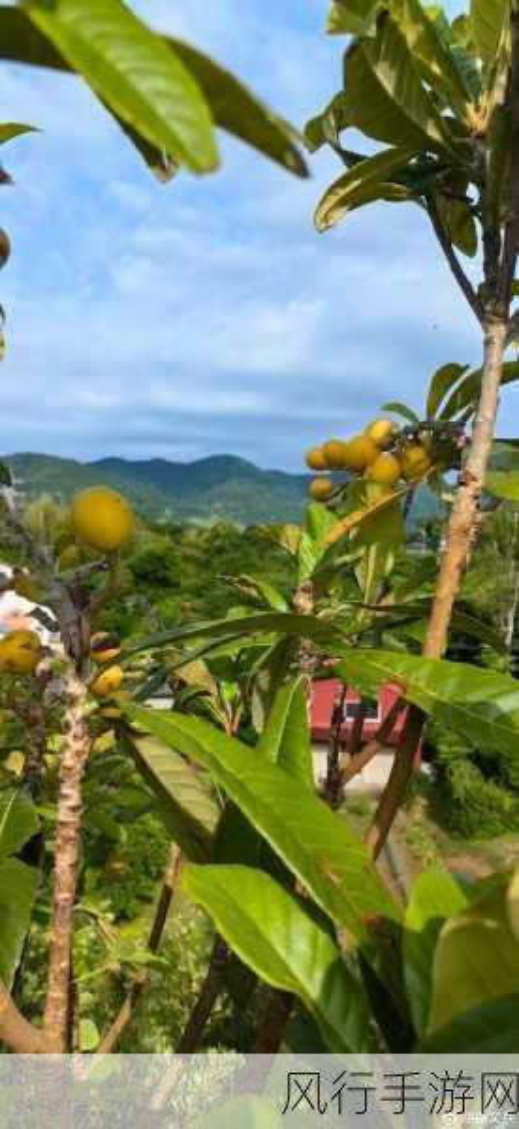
Prompt: how long the cluster of loquat fruit at [378, 456] in real life
Answer in feet. Reply in plain English.
Response: The span of the cluster of loquat fruit at [378, 456] along its longest direction is 0.5 feet.

Prompt: how far is it the tree branch at [66, 862] to the large green leaf at [284, 819]
Answer in feet. Reply in plain English.
Response: The distance from the tree branch at [66, 862] to the large green leaf at [284, 819] is 0.8 feet.

Prompt: Which sits further from the lens, the brown branch at [450, 571] or the cluster of loquat fruit at [378, 456]? Reply in plain English.
Response: Out of the cluster of loquat fruit at [378, 456] and the brown branch at [450, 571], the one further from the camera is the cluster of loquat fruit.

